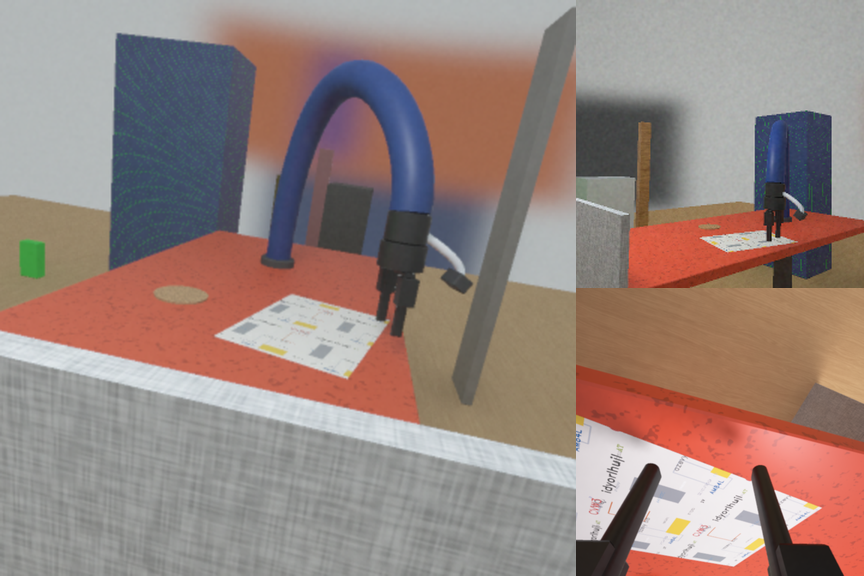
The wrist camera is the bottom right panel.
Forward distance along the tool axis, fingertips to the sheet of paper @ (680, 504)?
0.9in from the fingertips.

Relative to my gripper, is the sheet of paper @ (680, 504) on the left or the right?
That's left.

